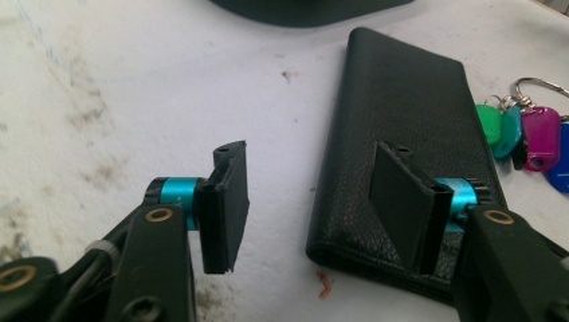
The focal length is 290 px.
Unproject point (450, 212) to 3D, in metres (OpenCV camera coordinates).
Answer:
(0.043, 0.013, 0.076)

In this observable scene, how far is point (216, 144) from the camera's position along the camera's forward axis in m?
0.15

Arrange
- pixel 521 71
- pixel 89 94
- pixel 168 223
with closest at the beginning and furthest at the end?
pixel 168 223 → pixel 89 94 → pixel 521 71

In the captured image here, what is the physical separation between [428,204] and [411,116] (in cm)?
11.7

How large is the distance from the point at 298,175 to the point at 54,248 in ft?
0.35

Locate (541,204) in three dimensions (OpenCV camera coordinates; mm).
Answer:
(158, 27, 178)

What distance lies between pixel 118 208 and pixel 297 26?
0.20 meters

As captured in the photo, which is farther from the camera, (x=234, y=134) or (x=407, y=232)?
(x=234, y=134)

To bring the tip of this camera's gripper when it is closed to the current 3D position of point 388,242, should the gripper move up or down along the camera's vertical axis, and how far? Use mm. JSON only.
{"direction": "down", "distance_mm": 27}

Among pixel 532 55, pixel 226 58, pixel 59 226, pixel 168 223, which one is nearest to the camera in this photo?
pixel 168 223

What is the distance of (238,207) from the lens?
0.09 metres

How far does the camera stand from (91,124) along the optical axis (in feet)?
0.48

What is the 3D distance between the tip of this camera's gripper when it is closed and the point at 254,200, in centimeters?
3.6

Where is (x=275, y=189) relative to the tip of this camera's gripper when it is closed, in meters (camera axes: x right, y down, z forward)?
(-0.014, 0.007, 0.031)

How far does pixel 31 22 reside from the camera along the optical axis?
182 mm

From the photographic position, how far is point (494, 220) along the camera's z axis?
6.6 cm

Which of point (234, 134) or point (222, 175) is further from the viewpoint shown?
point (234, 134)

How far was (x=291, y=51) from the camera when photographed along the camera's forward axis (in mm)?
222

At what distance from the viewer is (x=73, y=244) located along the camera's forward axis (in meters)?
0.11

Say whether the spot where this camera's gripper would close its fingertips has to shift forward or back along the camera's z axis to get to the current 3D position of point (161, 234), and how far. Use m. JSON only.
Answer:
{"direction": "back", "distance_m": 0.051}

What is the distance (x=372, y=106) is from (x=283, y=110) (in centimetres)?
5.3

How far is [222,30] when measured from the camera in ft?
0.72

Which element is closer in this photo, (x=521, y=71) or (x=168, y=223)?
(x=168, y=223)

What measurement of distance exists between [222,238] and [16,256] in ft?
0.28

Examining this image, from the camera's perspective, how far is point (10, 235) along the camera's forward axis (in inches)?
4.26

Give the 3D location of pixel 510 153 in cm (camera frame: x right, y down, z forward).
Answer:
(15.2, -0.5, 19.4)

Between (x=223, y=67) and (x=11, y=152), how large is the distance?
11.9 cm
